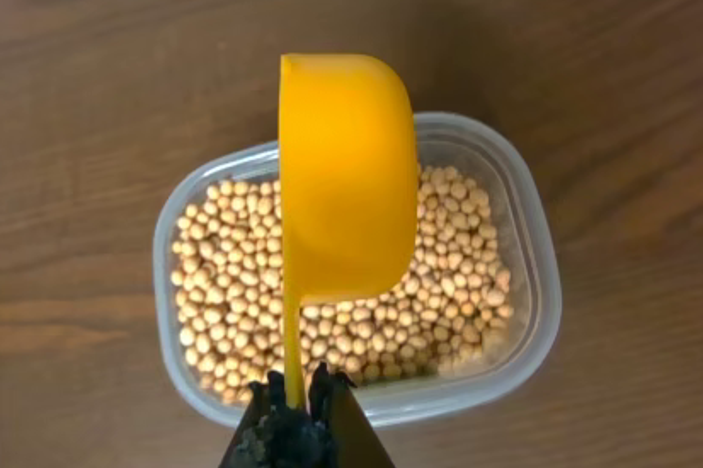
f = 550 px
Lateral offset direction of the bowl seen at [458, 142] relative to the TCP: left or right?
right
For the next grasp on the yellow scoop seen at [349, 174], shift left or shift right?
right
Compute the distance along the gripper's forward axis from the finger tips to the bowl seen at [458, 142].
15cm
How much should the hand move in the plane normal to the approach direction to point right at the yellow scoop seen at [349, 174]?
1cm right, then 4cm up
